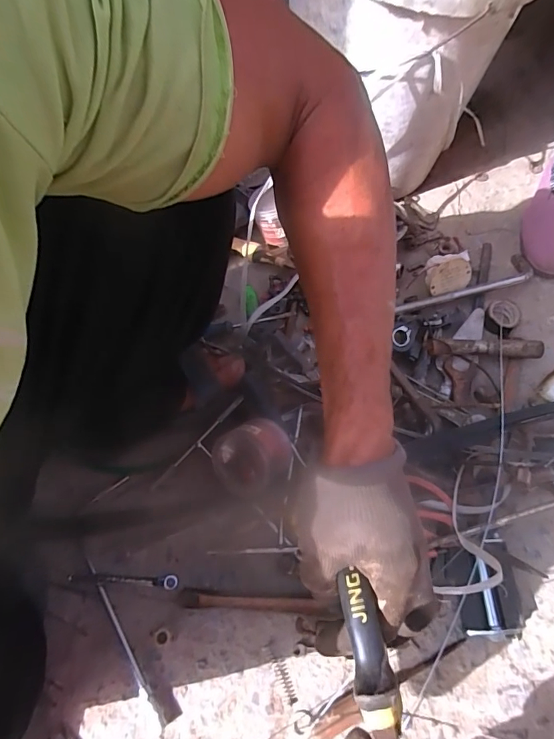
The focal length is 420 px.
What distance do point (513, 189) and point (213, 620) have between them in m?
0.838

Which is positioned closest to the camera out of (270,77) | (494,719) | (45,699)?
(270,77)

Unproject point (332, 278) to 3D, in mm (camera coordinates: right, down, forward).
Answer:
(37, -58, 275)

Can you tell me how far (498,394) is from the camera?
56.4 cm

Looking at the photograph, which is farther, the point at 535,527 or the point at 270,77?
the point at 535,527

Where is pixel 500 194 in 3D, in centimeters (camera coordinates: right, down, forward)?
(40.2, -31.1, 74.3)

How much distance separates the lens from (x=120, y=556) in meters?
0.558

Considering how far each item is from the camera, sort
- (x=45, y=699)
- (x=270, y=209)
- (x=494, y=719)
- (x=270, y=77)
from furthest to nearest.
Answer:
1. (x=270, y=209)
2. (x=45, y=699)
3. (x=494, y=719)
4. (x=270, y=77)

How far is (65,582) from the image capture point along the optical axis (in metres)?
0.549

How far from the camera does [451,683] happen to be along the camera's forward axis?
45.6cm

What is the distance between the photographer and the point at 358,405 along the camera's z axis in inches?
10.62

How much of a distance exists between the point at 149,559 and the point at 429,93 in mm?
699

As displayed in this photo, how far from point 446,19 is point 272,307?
391 mm

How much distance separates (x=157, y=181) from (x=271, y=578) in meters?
0.473

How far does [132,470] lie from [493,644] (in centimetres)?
52.0

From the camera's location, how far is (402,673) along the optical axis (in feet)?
1.524

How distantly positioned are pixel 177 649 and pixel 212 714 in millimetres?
81

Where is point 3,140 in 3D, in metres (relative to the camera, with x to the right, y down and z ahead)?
(-0.099, -0.083, 0.168)

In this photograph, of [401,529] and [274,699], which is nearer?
[401,529]

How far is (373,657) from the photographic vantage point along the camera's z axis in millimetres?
224

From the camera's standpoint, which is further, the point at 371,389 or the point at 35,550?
the point at 35,550

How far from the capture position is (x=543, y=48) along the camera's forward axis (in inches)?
36.61

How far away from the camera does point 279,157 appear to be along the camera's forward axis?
27.3cm
